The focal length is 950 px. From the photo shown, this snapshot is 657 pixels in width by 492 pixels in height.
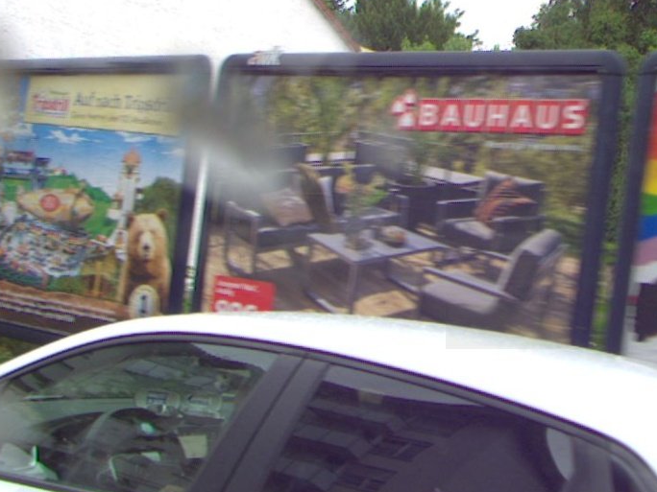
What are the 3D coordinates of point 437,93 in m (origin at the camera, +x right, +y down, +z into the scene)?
(0.86, -1.13, 7.35)

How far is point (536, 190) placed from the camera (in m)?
6.80

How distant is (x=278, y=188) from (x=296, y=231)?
428 millimetres

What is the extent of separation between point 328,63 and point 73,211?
3.37 m

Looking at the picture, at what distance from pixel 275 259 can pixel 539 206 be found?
2.49 metres

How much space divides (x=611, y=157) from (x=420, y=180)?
158 centimetres

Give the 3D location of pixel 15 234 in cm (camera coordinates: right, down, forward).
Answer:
(-325, -10, 1049)

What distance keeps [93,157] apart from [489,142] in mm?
4472

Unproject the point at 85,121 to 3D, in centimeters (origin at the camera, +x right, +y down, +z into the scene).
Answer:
(-239, -119, 995)

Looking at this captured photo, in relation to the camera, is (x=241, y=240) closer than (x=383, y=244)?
No

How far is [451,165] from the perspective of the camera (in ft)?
23.7

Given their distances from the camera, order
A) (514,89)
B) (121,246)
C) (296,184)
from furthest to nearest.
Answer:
(121,246)
(296,184)
(514,89)

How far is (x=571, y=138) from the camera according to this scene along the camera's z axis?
6648 mm

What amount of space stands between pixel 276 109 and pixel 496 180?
225 cm

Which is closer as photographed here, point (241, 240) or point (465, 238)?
point (465, 238)

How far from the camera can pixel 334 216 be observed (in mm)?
7845

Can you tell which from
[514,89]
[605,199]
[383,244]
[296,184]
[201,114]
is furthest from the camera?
[201,114]

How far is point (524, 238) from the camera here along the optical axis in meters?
6.82

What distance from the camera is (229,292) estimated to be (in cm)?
854

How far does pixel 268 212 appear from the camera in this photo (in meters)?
8.31

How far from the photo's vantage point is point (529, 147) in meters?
6.85

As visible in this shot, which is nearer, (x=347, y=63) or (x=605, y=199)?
(x=605, y=199)

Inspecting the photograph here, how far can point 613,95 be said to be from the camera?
644 cm
